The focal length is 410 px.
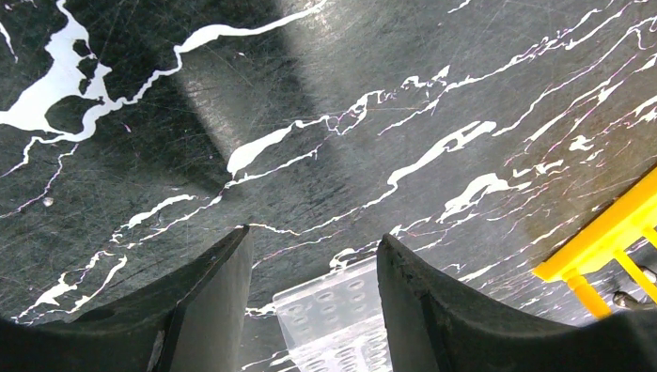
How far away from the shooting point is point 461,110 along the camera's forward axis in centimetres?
16.0

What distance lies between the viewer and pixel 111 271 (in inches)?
6.24

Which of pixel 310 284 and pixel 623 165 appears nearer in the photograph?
pixel 310 284

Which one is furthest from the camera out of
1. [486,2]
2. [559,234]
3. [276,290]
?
[559,234]

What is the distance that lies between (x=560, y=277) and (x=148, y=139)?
36.6 centimetres

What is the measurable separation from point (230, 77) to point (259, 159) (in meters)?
0.035

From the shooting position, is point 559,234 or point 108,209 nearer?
point 108,209

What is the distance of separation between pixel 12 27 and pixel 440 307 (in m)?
0.106

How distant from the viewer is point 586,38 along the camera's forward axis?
155 mm

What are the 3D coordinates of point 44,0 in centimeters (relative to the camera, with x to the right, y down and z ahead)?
(-6.0, -3.9, 8.3)

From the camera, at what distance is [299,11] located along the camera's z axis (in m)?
0.106

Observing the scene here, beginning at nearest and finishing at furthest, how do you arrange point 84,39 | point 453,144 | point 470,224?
point 84,39
point 453,144
point 470,224

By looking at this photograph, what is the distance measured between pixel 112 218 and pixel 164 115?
0.156 ft

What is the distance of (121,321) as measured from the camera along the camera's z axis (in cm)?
6.2

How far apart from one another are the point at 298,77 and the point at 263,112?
16 mm

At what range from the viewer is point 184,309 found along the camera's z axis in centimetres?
7.5

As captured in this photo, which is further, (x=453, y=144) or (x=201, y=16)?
(x=453, y=144)

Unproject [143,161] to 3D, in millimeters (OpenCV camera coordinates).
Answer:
(-57, -8, 124)

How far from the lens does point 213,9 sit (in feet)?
0.320

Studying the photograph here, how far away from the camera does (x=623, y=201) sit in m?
0.298

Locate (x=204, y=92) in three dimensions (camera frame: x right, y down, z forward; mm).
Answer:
(-35, -26, 114)

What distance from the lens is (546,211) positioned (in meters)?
0.273

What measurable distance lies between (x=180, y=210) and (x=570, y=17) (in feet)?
0.509
